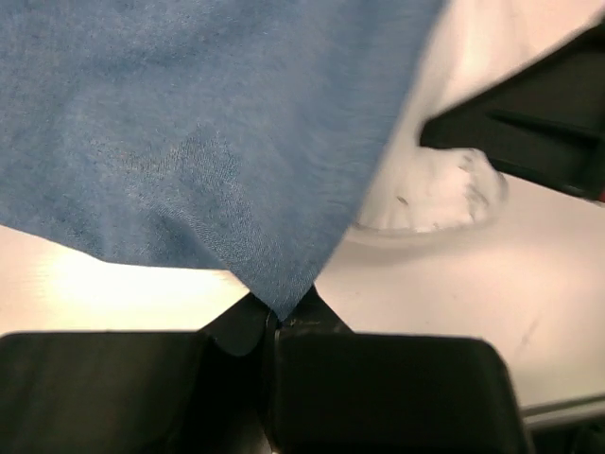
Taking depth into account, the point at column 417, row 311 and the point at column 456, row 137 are 22.9 cm apart.
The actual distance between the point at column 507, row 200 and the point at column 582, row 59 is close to 26.7 cm.
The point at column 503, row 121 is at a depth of 16.9 cm.
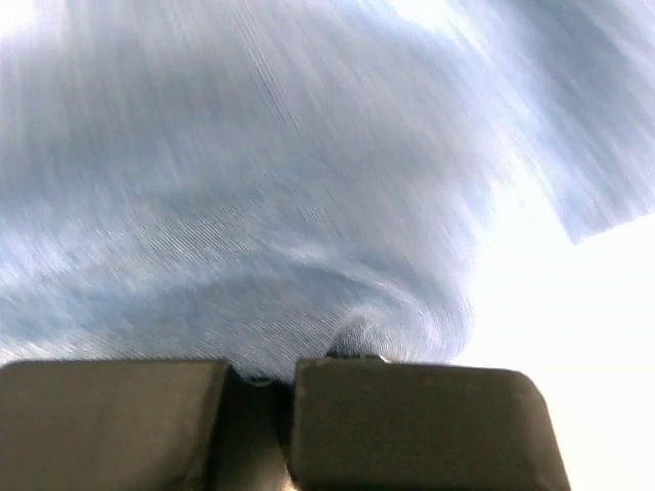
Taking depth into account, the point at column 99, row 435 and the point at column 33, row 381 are 0.8 cm apart.
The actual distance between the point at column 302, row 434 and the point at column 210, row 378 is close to 1.0 cm.
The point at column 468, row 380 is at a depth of 3.3 cm.
